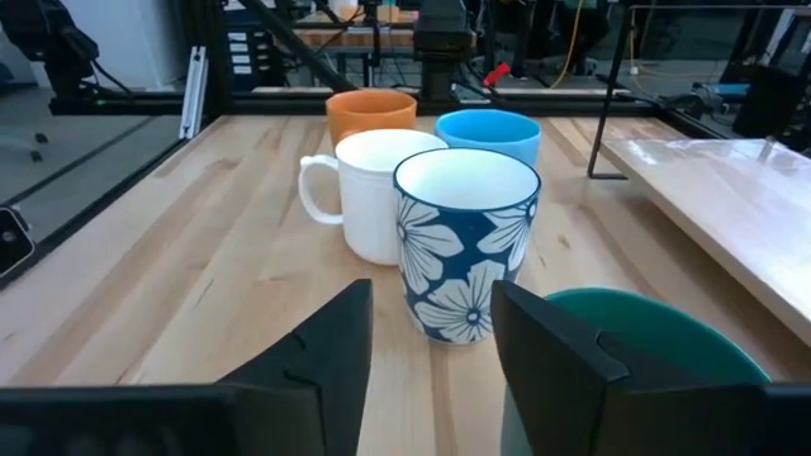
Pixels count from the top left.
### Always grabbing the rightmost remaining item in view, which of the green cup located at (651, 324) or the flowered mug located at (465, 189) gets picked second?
the flowered mug

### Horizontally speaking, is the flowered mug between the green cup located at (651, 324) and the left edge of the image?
yes

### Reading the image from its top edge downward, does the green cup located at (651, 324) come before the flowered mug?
no

